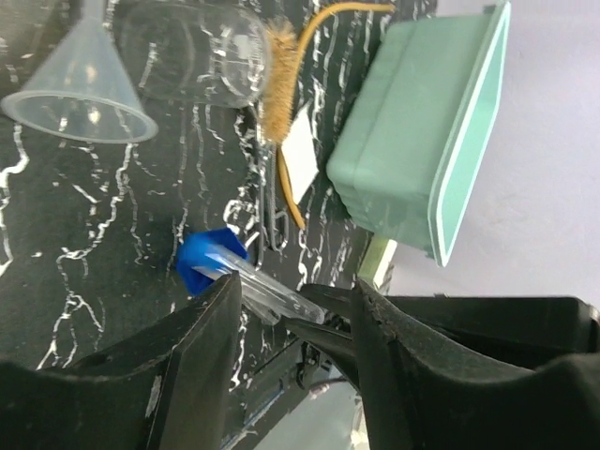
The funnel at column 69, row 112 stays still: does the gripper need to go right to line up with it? No.
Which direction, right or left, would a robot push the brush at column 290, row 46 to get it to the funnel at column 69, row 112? Left.
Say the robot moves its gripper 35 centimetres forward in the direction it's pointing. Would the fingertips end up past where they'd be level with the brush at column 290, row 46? Yes.
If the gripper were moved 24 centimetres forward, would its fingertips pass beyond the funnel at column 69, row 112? Yes.
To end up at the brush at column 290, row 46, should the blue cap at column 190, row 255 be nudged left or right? Right.
